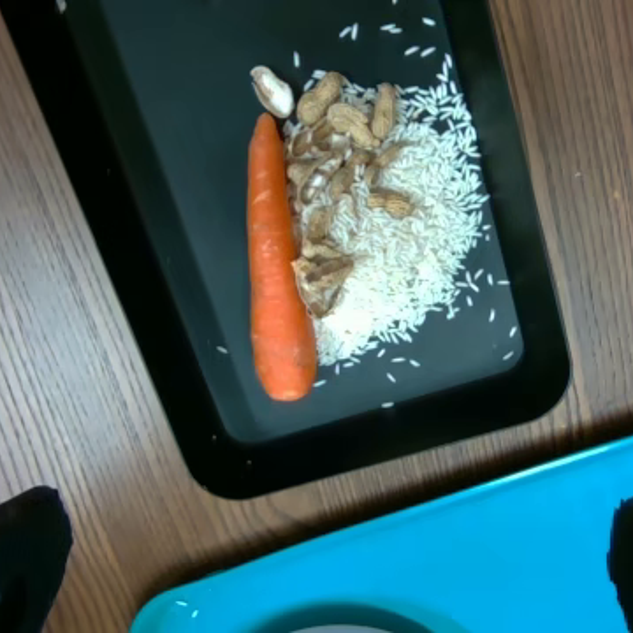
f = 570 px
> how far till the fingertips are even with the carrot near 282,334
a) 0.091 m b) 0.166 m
b)
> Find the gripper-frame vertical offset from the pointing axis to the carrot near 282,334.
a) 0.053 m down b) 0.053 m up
a)
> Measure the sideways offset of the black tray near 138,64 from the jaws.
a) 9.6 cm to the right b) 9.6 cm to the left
b)
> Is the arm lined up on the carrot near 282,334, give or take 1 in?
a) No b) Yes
a)
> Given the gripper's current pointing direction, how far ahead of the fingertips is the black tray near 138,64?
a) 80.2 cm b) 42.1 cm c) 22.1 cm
c)
